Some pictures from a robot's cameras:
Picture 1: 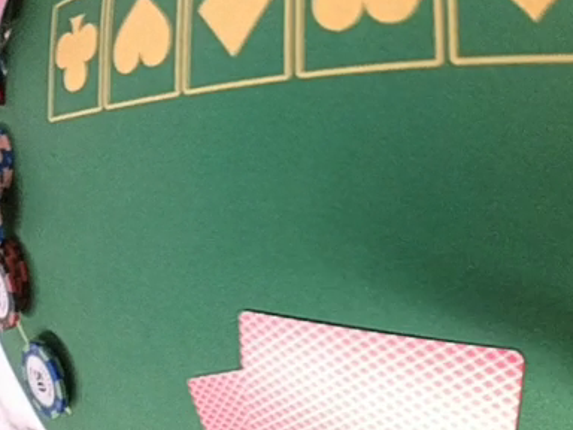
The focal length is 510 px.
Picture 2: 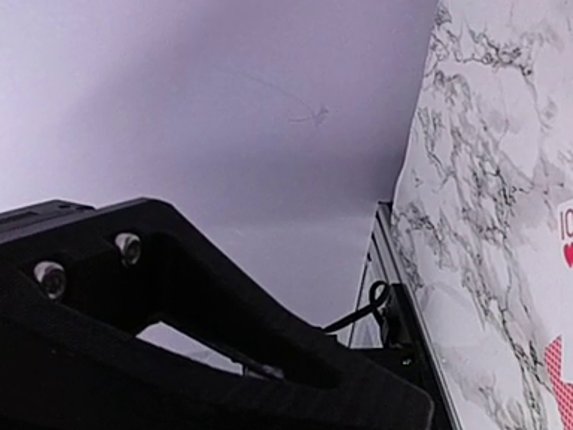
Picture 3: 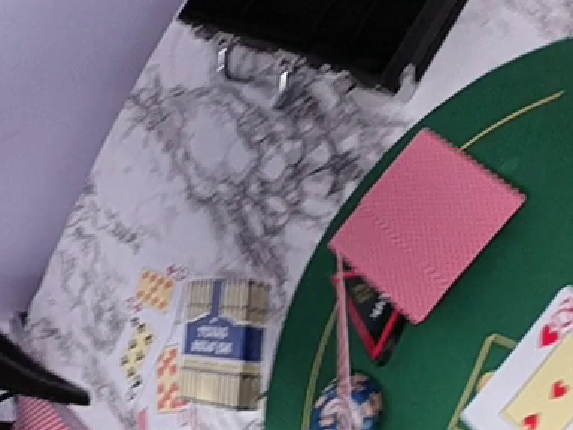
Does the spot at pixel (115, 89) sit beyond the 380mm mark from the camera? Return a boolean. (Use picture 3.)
True
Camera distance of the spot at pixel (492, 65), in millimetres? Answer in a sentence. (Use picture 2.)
The camera is separated from the spot at pixel (492, 65) by 305mm.
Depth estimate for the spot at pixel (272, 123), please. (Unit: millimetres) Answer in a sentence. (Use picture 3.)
The camera is separated from the spot at pixel (272, 123) by 411mm.
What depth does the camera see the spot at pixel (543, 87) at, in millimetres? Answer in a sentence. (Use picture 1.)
The distance between the lens and the spot at pixel (543, 87) is 107mm.
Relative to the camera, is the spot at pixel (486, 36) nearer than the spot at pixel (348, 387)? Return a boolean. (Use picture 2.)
False
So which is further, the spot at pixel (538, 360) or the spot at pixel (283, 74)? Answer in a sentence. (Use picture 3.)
Between the spot at pixel (538, 360) and the spot at pixel (283, 74), the more distant from the lens is the spot at pixel (283, 74).
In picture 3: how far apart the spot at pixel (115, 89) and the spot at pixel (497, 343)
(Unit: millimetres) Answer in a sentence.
The distance of the spot at pixel (115, 89) from the spot at pixel (497, 343) is about 541mm.
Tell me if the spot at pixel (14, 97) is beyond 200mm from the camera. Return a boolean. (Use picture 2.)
True
